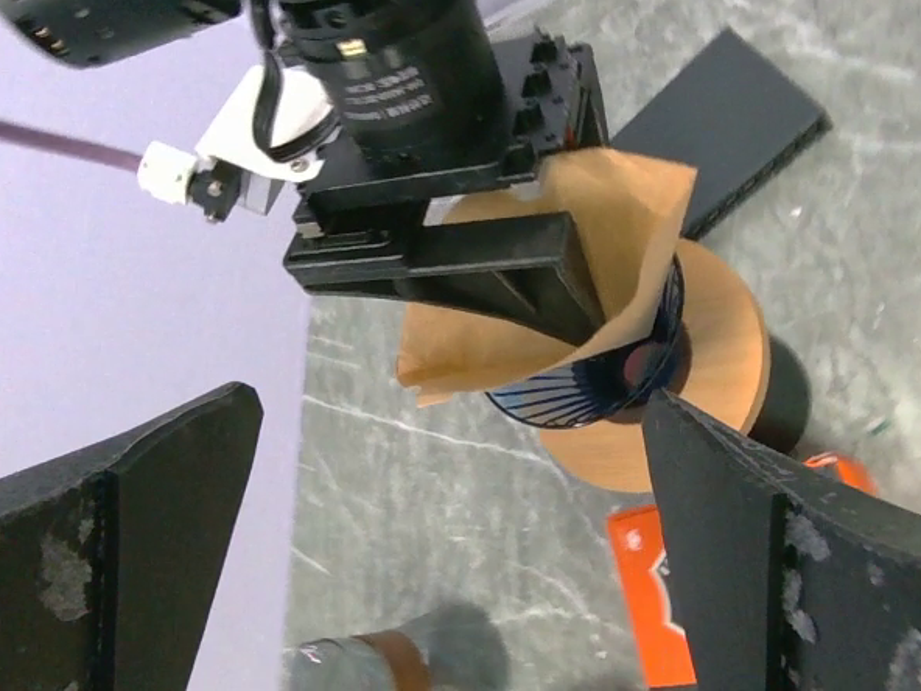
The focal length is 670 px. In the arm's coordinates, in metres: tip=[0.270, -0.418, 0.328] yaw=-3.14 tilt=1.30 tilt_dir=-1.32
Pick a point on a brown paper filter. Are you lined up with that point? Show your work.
Brown paper filter: at (621, 192)
Spot straight below the gripper: (831, 489)
Error right in the picture ~ 0.007 m, after correcting for the viewing angle (in raw pixels, the point is left of the landing spot)
Error up in the picture ~ 0.081 m
Picture right, in the arm's axes = (cos(yaw), sin(yaw)) = (cos(-3.14), sin(-3.14)) = (-1.000, -0.002)
Picture up, in the arm's axes = (-sin(yaw), cos(yaw)) = (0.002, -1.000)
Move = error right * picture right + error up * picture up = 0.007 * (-1.000, -0.002) + 0.081 * (0.002, -1.000) = (-0.007, -0.081) m
Target = tip + move = (0.270, -0.418) + (-0.007, -0.081) = (0.263, -0.499) m
Distance to move = sqrt((-0.007)**2 + (-0.081)**2) = 0.081 m
Lined up (within 0.02 m)? 0.081 >= 0.02, so no
